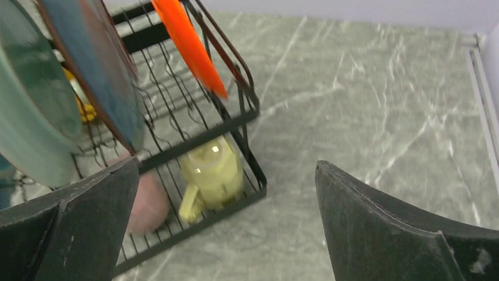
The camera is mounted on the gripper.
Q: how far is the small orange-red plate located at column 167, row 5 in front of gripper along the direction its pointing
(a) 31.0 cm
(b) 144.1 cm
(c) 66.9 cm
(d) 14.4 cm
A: d
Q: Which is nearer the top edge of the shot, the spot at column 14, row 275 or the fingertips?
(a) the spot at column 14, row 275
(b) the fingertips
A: b
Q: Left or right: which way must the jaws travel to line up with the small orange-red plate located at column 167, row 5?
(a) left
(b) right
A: a
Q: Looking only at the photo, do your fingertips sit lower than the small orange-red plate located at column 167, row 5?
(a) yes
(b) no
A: a
